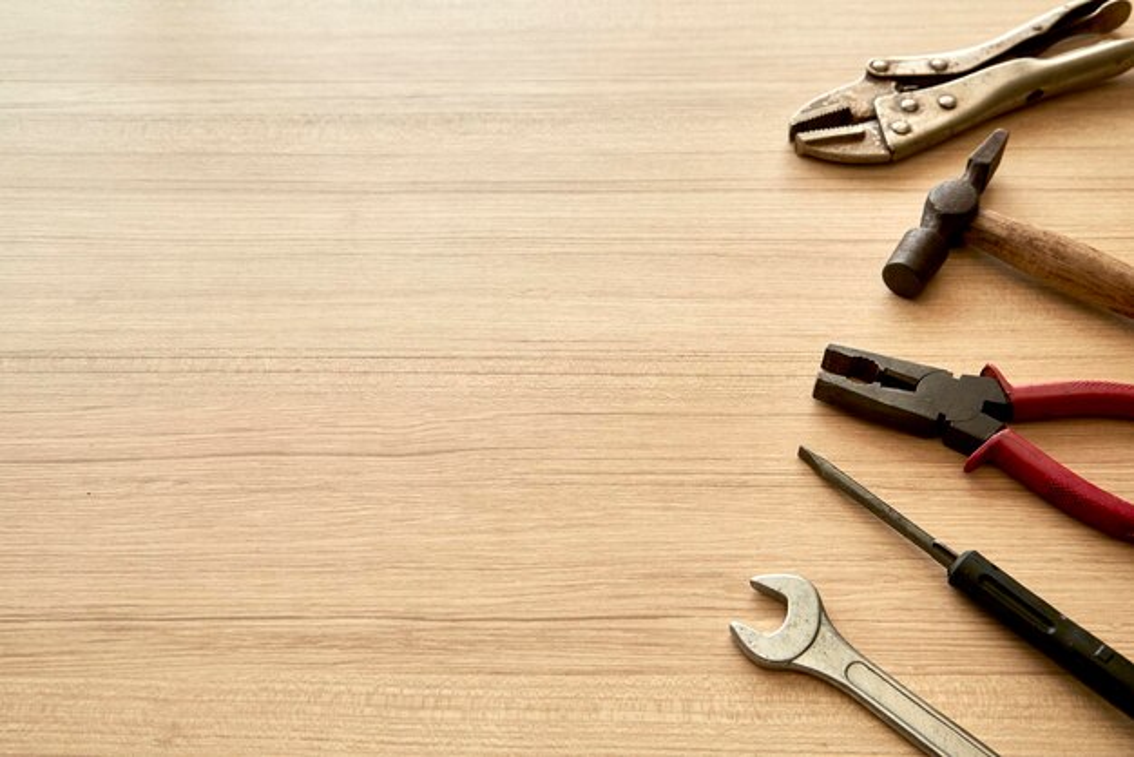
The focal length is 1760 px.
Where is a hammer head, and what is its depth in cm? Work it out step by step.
Position in the image: (942, 221)
Edges: (893, 292), (1006, 131)
Size in the image = √((1006 − 893)² + (292 − 131)²) = 197 px
Actual size ≈ 9.1 cm
Depth = focal length × actual size ÷ size in the image = 1760 × 9.1 ÷ 197 = 81.3 cm
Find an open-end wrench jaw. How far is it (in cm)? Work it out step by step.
Position in the image: (792, 625)
Edges: (759, 665), (805, 580)
Size in the image = √((805 − 759)² + (665 − 580)²) = 97 px
Actual size ≈ 3.8 cm
Depth = focal length × actual size ÷ size in the image = 1760 × 3.8 ÷ 97 = 68.9 cm
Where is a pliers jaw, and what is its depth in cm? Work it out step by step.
Position in the image: (913, 397)
Edges: (819, 372), (1009, 419)
Size in the image = √((1009 − 819)² + (419 − 372)²) = 196 px
Actual size ≈ 8.4 cm
Depth = focal length × actual size ÷ size in the image = 1760 × 8.4 ÷ 196 = 75.4 cm
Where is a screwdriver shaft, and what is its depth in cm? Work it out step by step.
Position in the image: (877, 507)
Edges: (799, 450), (953, 562)
Size in the image = √((953 − 799)² + (562 − 450)²) = 190 px
Actual size ≈ 7.8 cm
Depth = focal length × actual size ÷ size in the image = 1760 × 7.8 ÷ 190 = 72.3 cm
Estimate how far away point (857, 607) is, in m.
0.700
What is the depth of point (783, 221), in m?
0.857
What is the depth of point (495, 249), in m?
0.853
